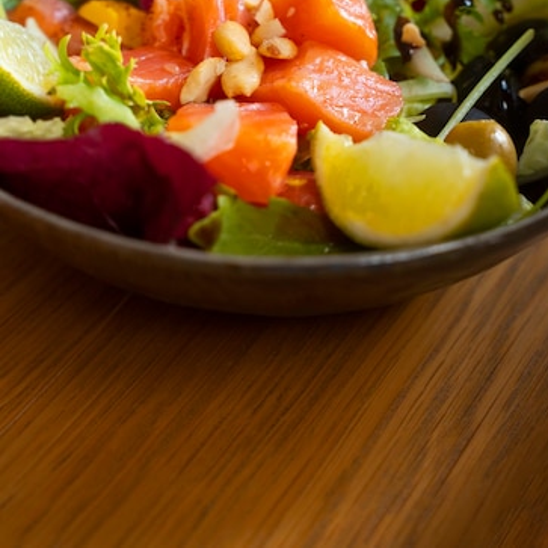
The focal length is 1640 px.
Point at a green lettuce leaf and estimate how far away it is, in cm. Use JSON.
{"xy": [266, 230], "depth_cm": 40.4}
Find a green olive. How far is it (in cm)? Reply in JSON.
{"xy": [485, 141], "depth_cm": 43.3}
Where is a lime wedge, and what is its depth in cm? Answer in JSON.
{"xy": [409, 187], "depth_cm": 39.8}
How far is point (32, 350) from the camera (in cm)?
43.0
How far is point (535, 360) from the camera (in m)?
0.432
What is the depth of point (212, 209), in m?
0.405
